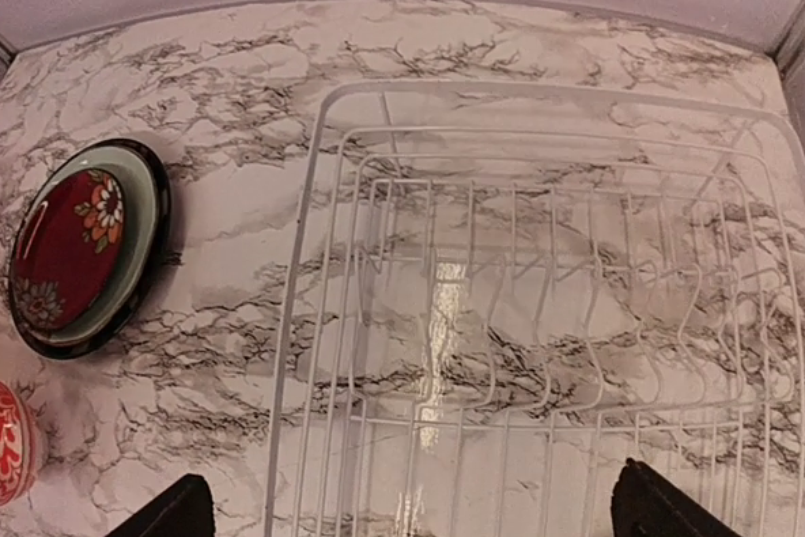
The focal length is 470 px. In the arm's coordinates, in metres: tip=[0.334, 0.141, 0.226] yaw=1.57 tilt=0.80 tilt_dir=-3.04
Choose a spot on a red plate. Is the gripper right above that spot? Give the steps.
Red plate: at (70, 241)
Going straight down, the gripper lands at: (443, 454)
Offset right in the image ≈ -0.341 m
Offset up in the image ≈ 0.170 m
Image right, in the arm's axes = (cos(yaw), sin(yaw)) = (cos(1.57), sin(1.57)) = (0.001, 1.000)
Image up, in the arm's axes = (-sin(yaw), cos(yaw)) = (-1.000, 0.001)
Move = offset right * image right + offset up * image up = -0.341 * (0.001, 1.000) + 0.170 * (-1.000, 0.001) = (-0.170, -0.341) m
New position = tip + move = (0.334, 0.141) + (-0.170, -0.341) = (0.164, -0.200) m
Distance to move = sqrt((-0.170)^2 + (-0.341)^2) = 0.381 m
Lined up (within 0.02 m)? 0.381 >= 0.02, so no
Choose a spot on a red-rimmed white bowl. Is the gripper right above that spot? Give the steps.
Red-rimmed white bowl: at (12, 442)
Going straight down, the gripper lands at: (443, 454)
Offset right in the image ≈ -0.343 m
Offset up in the image ≈ -0.020 m (measured parallel to the ground, though from here the point appears above the landing spot)
Image right, in the arm's axes = (cos(yaw), sin(yaw)) = (cos(1.57), sin(1.57)) = (0.001, 1.000)
Image up, in the arm's axes = (-sin(yaw), cos(yaw)) = (-1.000, 0.001)
Move = offset right * image right + offset up * image up = -0.343 * (0.001, 1.000) + (-0.020) * (-1.000, 0.001) = (0.020, -0.343) m
New position = tip + move = (0.334, 0.141) + (0.020, -0.343) = (0.354, -0.202) m
Distance to move = sqrt(0.020^2 + (-0.343)^2) = 0.344 m
Lined up (within 0.02 m)? 0.344 >= 0.02, so no
